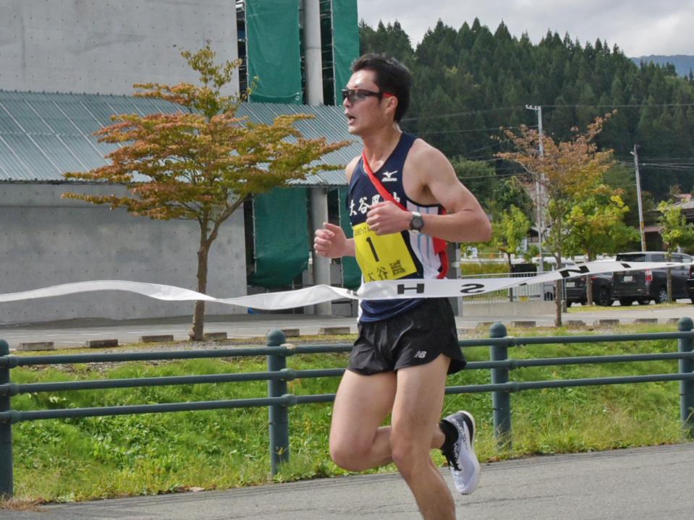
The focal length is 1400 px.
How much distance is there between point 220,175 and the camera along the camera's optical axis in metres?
29.7

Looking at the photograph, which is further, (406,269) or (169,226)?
(169,226)

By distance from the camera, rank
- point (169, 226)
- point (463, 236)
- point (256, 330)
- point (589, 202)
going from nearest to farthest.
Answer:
1. point (463, 236)
2. point (256, 330)
3. point (169, 226)
4. point (589, 202)

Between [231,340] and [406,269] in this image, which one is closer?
[406,269]

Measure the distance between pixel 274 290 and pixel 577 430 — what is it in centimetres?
3312

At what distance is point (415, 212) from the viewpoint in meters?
5.52

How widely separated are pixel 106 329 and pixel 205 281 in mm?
3757

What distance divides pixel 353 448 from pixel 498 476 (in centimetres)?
507

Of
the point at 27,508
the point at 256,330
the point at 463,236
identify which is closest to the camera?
the point at 463,236

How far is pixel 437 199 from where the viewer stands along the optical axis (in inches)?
218

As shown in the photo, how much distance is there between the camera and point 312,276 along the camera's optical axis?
4412 cm

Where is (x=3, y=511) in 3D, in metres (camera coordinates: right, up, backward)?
(-2.13, -1.56, -8.64)

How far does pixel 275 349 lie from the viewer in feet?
35.3

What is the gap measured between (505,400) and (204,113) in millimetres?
19646

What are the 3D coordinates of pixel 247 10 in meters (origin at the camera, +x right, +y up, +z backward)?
(-3.02, 7.60, -42.98)

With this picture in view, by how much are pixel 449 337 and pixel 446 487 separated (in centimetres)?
59

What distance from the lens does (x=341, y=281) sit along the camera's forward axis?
44.7m

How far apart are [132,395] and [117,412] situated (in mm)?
11341

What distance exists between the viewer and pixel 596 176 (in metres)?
40.9

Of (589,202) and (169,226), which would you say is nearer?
(169,226)

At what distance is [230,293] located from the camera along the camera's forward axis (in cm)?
4136

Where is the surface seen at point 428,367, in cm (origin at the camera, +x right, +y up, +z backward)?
(32, -42, -542)

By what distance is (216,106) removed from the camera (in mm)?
30278
